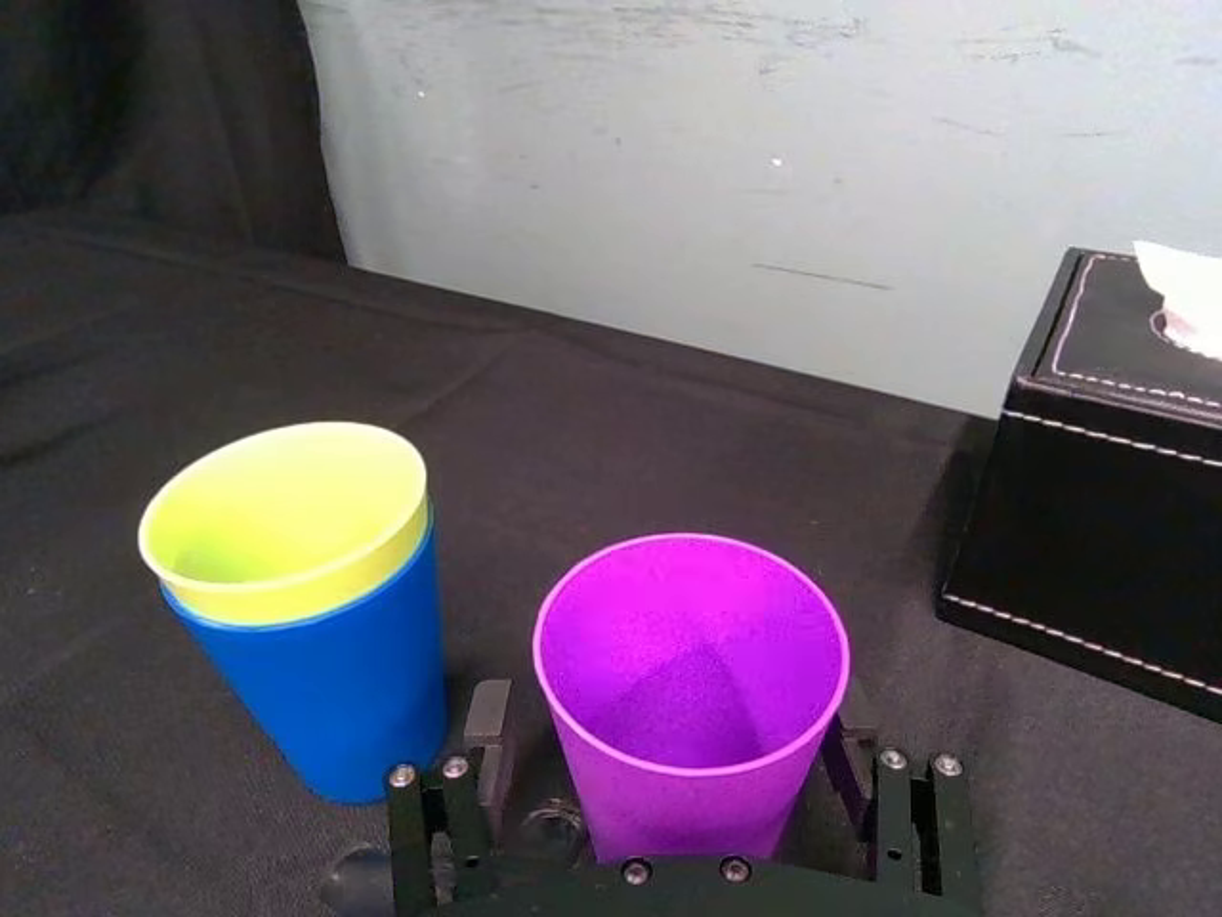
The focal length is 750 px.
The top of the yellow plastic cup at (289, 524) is 9.4 cm above the table.
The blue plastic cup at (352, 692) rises 8.0 cm from the table.
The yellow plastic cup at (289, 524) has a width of 6.0 cm.
